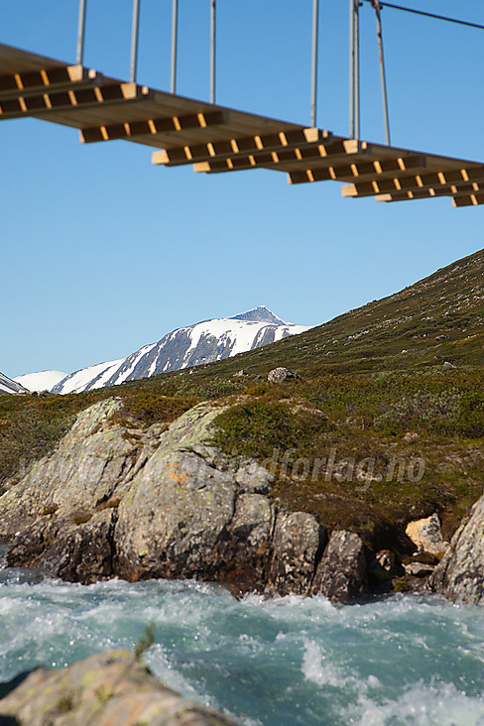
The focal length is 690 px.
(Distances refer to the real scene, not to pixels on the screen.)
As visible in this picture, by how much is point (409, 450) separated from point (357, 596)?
28.7ft

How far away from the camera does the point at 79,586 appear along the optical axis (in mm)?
22980

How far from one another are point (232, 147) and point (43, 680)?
552 inches

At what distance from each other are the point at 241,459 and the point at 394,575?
714 cm

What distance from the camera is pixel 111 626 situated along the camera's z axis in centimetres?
1814

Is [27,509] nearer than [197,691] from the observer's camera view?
No

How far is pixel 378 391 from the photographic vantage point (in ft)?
110

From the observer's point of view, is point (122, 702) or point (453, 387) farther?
point (453, 387)

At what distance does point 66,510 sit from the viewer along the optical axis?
28230mm

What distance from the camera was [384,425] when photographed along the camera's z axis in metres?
30.1

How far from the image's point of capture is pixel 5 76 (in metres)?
14.6

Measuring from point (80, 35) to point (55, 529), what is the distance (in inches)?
769

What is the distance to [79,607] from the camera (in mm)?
20023

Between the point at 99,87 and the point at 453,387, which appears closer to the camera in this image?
the point at 99,87

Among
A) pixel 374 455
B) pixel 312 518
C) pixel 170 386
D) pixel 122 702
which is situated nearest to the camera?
pixel 122 702

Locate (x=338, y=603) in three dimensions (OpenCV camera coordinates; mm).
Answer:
(2745, 6827, 19779)

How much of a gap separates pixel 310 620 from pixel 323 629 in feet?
2.65

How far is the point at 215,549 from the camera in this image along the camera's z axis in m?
22.6

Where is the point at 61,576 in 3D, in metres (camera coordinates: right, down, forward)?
(-6.28, 7.44, 24.11)

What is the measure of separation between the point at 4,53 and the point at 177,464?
603 inches

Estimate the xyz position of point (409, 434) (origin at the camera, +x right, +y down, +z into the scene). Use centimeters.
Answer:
(707, 303, 2925)

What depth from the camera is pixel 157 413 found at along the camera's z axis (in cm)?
3320

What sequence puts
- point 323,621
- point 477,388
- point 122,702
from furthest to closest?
point 477,388
point 323,621
point 122,702
